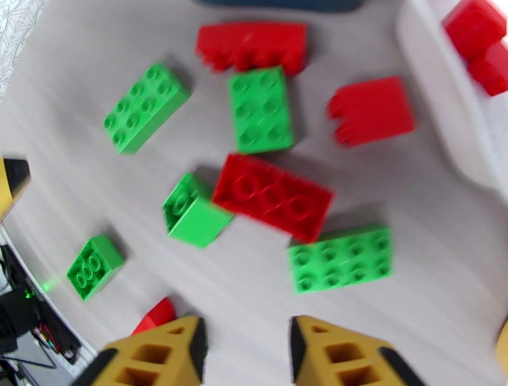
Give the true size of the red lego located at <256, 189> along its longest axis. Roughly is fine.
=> 0.06 meters.
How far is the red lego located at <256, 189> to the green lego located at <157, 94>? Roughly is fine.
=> My estimate is 0.09 meters.
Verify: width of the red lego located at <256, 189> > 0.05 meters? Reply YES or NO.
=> NO
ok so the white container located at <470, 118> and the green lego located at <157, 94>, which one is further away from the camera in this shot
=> The green lego is further.
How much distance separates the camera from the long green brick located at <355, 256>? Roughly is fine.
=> Depth: 0.14 meters.
